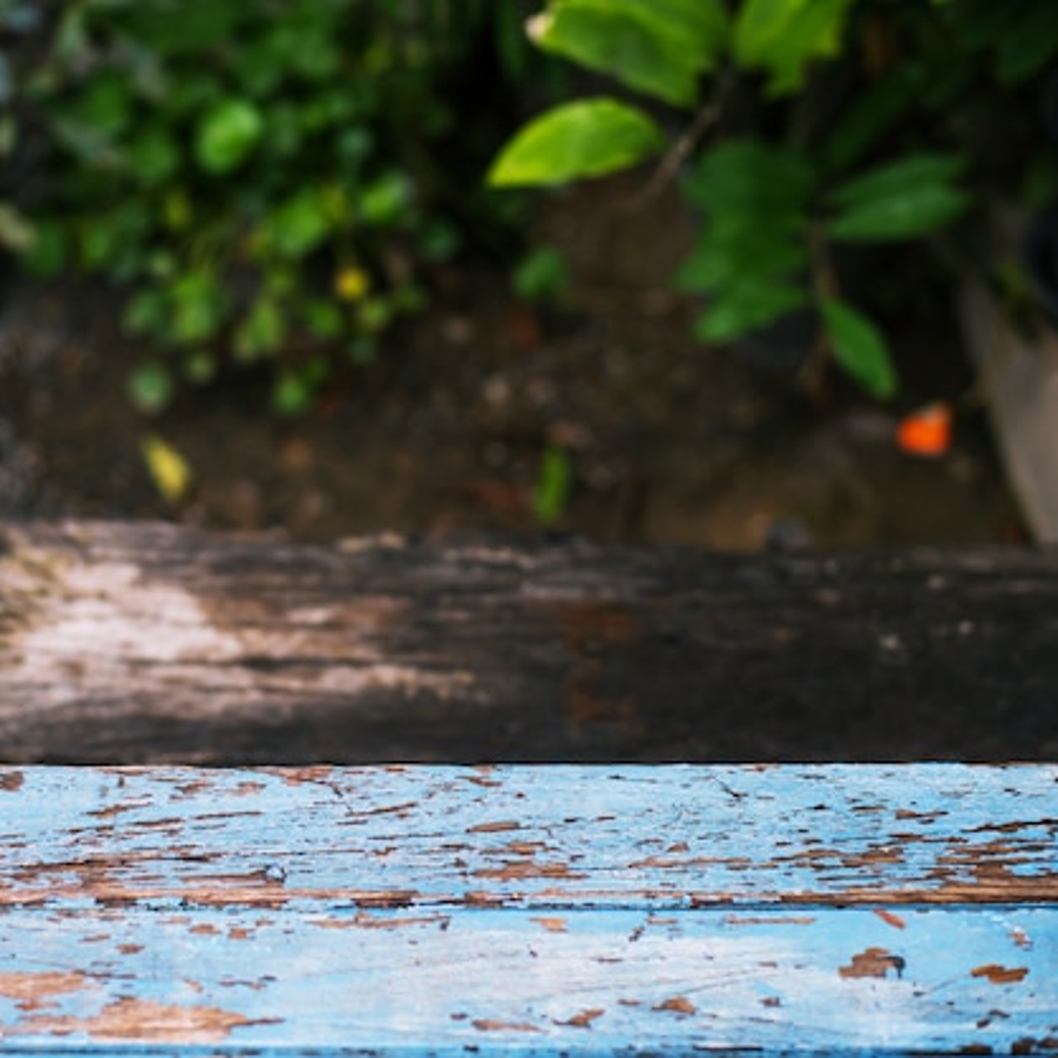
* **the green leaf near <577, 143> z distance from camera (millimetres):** 1461
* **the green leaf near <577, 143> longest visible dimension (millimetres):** 104
